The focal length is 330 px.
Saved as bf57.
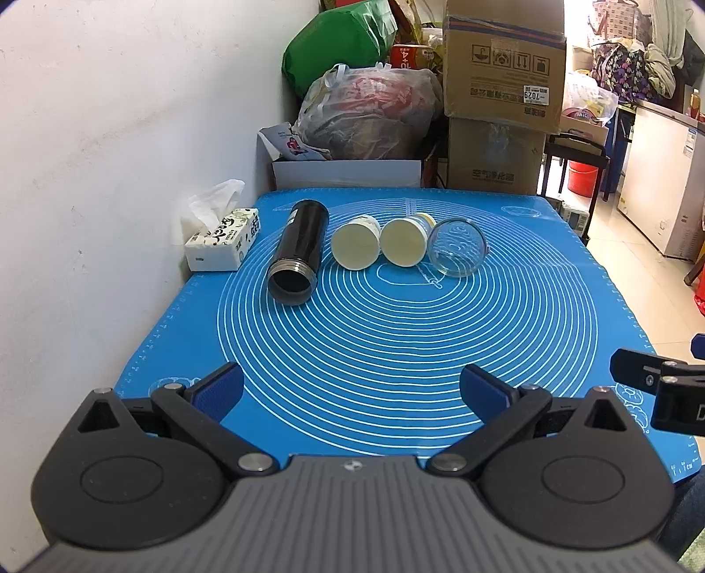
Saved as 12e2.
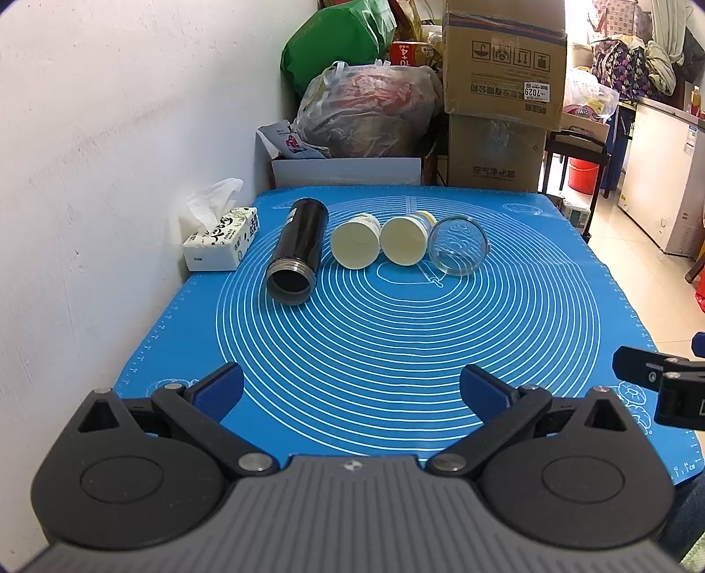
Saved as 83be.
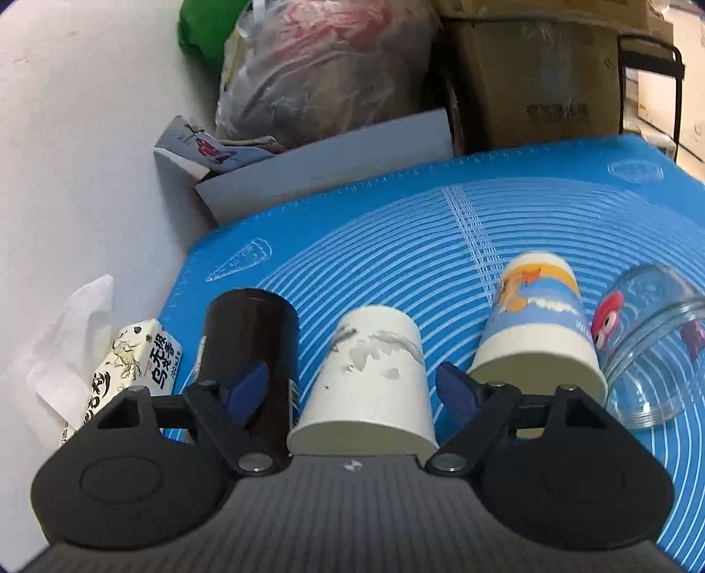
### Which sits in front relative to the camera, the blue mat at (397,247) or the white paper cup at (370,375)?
The closer one is the white paper cup.

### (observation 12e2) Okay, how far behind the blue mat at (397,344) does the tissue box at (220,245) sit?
4.2 inches, approximately.

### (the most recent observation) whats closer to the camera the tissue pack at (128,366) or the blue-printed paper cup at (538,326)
Looks like the blue-printed paper cup.

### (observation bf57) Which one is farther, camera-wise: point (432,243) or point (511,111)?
Point (511,111) is further.

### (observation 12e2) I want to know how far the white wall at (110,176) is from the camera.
Roughly 12.4 inches from the viewpoint.

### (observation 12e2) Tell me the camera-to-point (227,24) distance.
Around 19.0 inches.

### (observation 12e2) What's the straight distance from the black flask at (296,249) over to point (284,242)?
approx 0.9 inches

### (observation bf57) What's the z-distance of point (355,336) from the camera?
About 14.8 inches.

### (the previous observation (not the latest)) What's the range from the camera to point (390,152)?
Its depth is about 28.4 inches.

